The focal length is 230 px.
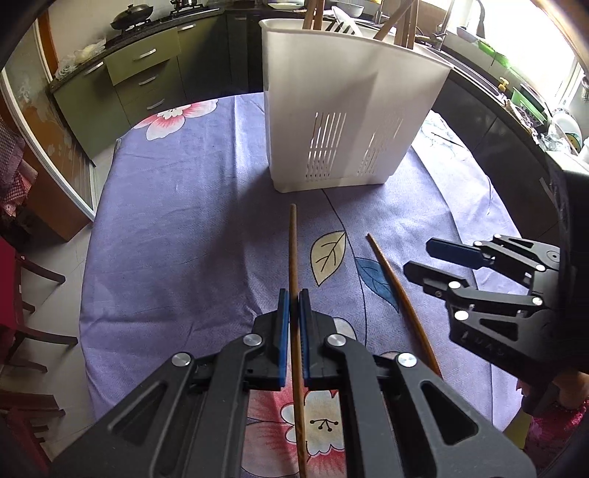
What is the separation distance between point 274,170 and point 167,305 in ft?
0.50

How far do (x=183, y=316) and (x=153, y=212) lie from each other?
11.8 cm

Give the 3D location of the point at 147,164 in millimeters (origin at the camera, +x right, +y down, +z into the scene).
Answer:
(-192, -101, 241)

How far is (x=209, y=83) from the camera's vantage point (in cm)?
138.1

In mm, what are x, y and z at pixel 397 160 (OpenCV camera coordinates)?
(108, -83, 207)

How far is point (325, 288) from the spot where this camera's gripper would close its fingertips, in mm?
63

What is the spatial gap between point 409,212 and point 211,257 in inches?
8.34

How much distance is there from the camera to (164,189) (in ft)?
0.73

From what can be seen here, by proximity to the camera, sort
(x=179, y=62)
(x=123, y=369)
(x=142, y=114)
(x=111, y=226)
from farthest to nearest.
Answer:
(x=142, y=114) → (x=179, y=62) → (x=111, y=226) → (x=123, y=369)

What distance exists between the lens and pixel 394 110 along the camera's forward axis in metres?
0.14

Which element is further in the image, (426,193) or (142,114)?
(142,114)

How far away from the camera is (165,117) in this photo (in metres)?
0.29

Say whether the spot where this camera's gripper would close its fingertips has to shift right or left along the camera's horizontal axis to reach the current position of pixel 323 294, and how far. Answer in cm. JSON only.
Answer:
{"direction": "right", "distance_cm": 2.6}

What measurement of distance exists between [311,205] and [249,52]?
5.024 feet

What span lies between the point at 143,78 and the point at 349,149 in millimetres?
1645

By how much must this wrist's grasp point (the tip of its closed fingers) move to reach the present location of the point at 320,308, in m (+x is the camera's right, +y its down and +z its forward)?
(0.023, 0.020, 0.049)

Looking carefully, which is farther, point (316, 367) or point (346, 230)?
point (346, 230)

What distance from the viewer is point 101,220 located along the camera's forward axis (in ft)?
0.66

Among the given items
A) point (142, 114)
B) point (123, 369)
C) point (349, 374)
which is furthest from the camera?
point (142, 114)

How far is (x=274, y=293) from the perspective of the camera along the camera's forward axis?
18.4cm

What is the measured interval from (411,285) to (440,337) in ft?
0.20

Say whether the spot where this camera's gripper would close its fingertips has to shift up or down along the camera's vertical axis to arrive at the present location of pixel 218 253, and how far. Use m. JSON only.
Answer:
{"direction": "up", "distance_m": 0.024}

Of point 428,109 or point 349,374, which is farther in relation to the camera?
point 428,109

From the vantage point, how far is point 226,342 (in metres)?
0.16

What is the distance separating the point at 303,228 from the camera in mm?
211

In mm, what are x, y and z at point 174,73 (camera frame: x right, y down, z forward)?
(-834, -1178, 1104)

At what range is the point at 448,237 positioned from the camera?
8.62 inches
